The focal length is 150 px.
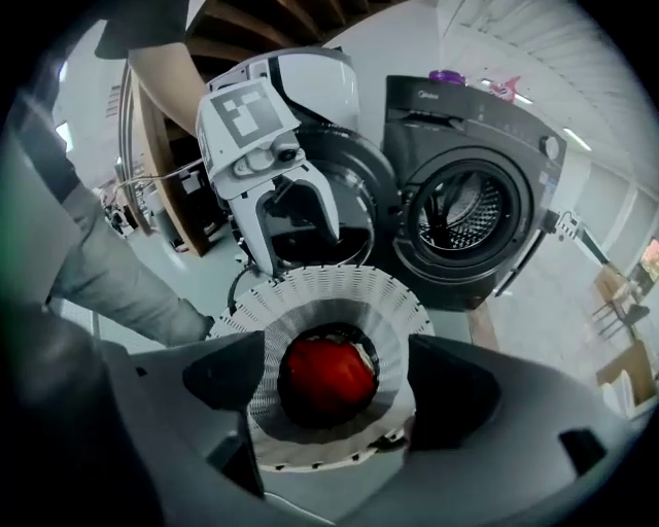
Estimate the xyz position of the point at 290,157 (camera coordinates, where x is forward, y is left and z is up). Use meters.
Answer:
(0.142, 0.046, 0.105)

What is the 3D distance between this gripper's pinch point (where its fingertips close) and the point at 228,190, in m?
0.151

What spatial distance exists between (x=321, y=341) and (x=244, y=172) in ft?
1.836

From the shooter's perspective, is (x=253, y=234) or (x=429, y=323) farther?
(x=429, y=323)

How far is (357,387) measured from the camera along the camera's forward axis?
1.213ft

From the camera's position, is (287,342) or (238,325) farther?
(287,342)

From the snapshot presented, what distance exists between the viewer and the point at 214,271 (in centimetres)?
101.5

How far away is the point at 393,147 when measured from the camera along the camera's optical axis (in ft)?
1.105

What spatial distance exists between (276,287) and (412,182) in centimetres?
45.4

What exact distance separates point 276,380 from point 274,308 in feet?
0.855

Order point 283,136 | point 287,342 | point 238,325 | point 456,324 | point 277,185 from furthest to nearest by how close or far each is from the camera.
point 456,324
point 287,342
point 238,325
point 277,185
point 283,136

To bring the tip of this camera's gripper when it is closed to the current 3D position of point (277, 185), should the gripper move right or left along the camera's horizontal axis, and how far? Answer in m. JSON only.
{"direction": "left", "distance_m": 0.058}

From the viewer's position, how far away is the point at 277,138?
0.121 m

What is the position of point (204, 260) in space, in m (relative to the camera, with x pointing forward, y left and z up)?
(1.113, 1.140, -0.024)

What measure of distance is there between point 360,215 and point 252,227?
0.700ft

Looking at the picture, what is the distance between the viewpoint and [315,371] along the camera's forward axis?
0.415 meters

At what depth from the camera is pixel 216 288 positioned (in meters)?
0.897

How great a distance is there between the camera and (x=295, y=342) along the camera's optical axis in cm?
52.2

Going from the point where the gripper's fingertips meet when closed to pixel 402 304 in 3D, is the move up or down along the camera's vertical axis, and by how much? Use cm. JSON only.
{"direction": "down", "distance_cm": 5.1}

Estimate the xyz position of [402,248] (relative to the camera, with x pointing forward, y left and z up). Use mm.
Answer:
(533, -241, 35)

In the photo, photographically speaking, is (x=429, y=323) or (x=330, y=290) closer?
(x=429, y=323)

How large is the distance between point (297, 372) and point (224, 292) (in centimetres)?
75.2

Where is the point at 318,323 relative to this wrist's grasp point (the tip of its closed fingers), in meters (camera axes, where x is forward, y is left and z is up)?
(0.436, 0.054, -0.189)

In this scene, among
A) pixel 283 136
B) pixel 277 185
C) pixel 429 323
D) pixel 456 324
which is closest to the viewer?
pixel 283 136

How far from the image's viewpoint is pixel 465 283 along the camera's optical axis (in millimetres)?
525

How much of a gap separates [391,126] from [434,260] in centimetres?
46.9

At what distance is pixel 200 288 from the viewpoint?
0.905 metres
